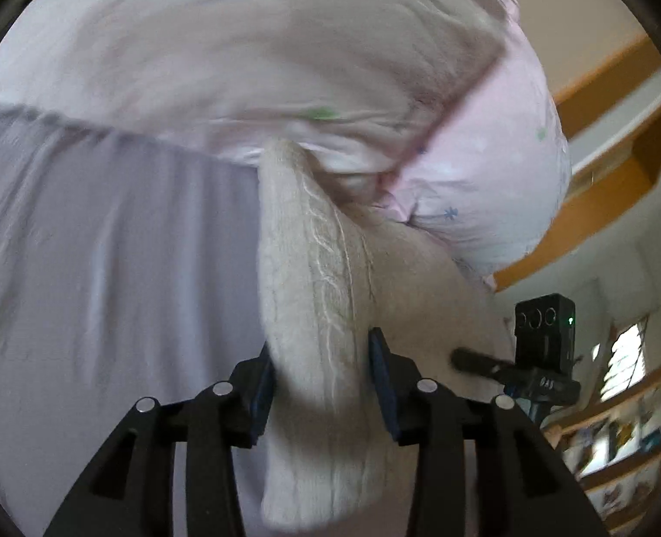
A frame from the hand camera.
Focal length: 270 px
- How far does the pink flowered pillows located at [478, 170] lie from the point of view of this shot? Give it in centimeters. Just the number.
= 30.0
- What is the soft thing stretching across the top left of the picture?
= a pale pillow
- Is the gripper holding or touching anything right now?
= Its open jaws are on either side of the cream knitted fabric, but it doesn't clearly have a grip on it.
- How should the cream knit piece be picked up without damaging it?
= Pinch a thick fold gently and lift slowly so the knit doesn't snag or stretch.
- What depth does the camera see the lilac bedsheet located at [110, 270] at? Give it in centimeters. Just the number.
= 10.4
